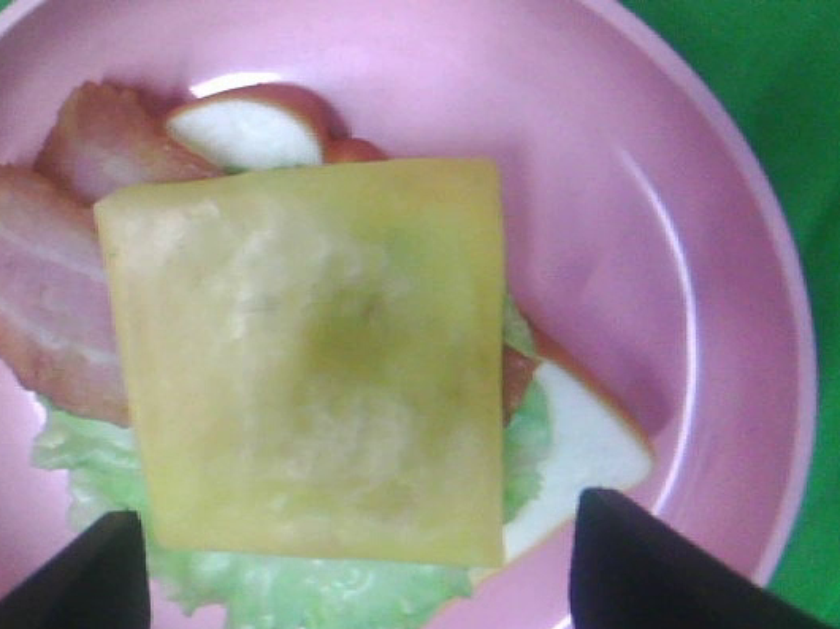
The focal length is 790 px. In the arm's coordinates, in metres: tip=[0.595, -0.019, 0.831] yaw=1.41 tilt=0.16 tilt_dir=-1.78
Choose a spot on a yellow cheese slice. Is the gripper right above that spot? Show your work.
Yellow cheese slice: pixel (305, 358)
Spot straight below the gripper: (372, 433)
Offset right in the picture: about -0.015 m
Offset up in the picture: about 0.015 m
Picture right, in the arm's axes = (cos(yaw), sin(yaw)) = (cos(1.41), sin(1.41)) = (0.160, 0.987)
Picture up, in the arm's axes = (-sin(yaw), cos(yaw)) = (-0.987, 0.160)
Move = offset right * picture right + offset up * picture up = -0.015 * (0.160, 0.987) + 0.015 * (-0.987, 0.160) = (-0.017, -0.012) m
Goal = tip + move = (0.595, -0.019) + (-0.017, -0.012) = (0.578, -0.031) m
Distance to move = sqrt((-0.017)^2 + (-0.012)^2) = 0.021 m
Lined up (within 0.02 m)? 0.021 >= 0.02, so no
